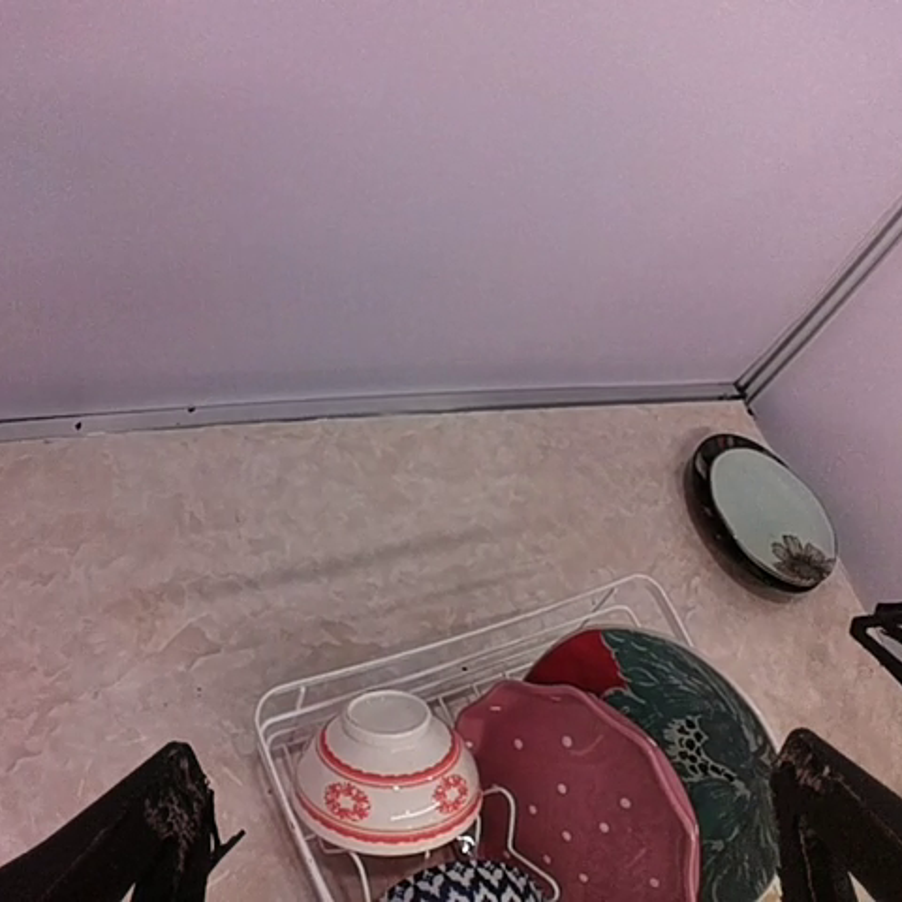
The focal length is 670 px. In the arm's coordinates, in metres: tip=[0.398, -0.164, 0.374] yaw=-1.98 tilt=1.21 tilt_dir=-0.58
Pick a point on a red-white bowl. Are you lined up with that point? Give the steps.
Red-white bowl: at (388, 778)
Where the gripper would land, going straight down: (260, 880)
Offset right in the picture ~ 0.051 m
Offset up in the picture ~ 0.056 m
Picture right, in the arm's axes = (cos(yaw), sin(yaw)) = (cos(-1.98), sin(-1.98)) = (-0.398, -0.917)
Picture up, in the arm's axes = (-sin(yaw), cos(yaw)) = (0.917, -0.398)
Move = offset right * picture right + offset up * picture up = 0.051 * (-0.398, -0.917) + 0.056 * (0.917, -0.398) = (0.031, -0.069) m
Target = tip + move = (0.398, -0.164) + (0.031, -0.069) = (0.429, -0.233) m
Distance to move = sqrt(0.031**2 + (-0.069)**2) = 0.076 m
Lined up (within 0.02 m)? 0.076 >= 0.02, so no
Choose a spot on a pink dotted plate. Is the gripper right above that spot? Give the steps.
Pink dotted plate: at (604, 816)
Where the gripper would land, going straight down: (260, 880)
Offset right in the picture ~ 0.171 m
Offset up in the picture ~ 0.038 m
Picture right, in the arm's axes = (cos(yaw), sin(yaw)) = (cos(-1.98), sin(-1.98)) = (-0.398, -0.917)
Picture up, in the arm's axes = (-sin(yaw), cos(yaw)) = (0.917, -0.398)
Move = offset right * picture right + offset up * picture up = 0.171 * (-0.398, -0.917) + 0.038 * (0.917, -0.398) = (-0.033, -0.172) m
Target = tip + move = (0.398, -0.164) + (-0.033, -0.172) = (0.365, -0.336) m
Distance to move = sqrt((-0.033)**2 + (-0.172)**2) = 0.175 m
Lined up (within 0.02 m)? 0.175 >= 0.02, so no
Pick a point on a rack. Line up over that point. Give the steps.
Rack: at (450, 671)
Where the gripper would land, going straight down: (260, 880)
Offset right in the picture ~ 0.127 m
Offset up in the picture ~ 0.174 m
Picture right, in the arm's axes = (cos(yaw), sin(yaw)) = (cos(-1.98), sin(-1.98)) = (-0.398, -0.917)
Picture up, in the arm's axes = (-sin(yaw), cos(yaw)) = (0.917, -0.398)
Move = offset right * picture right + offset up * picture up = 0.127 * (-0.398, -0.917) + 0.174 * (0.917, -0.398) = (0.109, -0.186) m
Target = tip + move = (0.398, -0.164) + (0.109, -0.186) = (0.507, -0.350) m
Distance to move = sqrt(0.109**2 + (-0.186)**2) = 0.216 m
Lined up already (within 0.02 m)? 0.216 >= 0.02, so no
